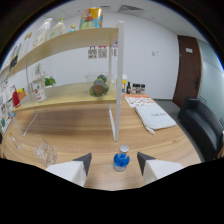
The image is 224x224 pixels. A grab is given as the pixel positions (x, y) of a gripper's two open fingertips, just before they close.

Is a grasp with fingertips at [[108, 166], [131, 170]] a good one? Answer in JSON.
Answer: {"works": false, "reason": "misses"}

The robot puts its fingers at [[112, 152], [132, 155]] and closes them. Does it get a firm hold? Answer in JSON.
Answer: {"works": true}

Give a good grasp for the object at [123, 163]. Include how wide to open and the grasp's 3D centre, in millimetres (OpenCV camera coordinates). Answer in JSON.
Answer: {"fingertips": [[114, 154], [130, 158]], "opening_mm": 36, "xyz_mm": [23, 98, 176]}

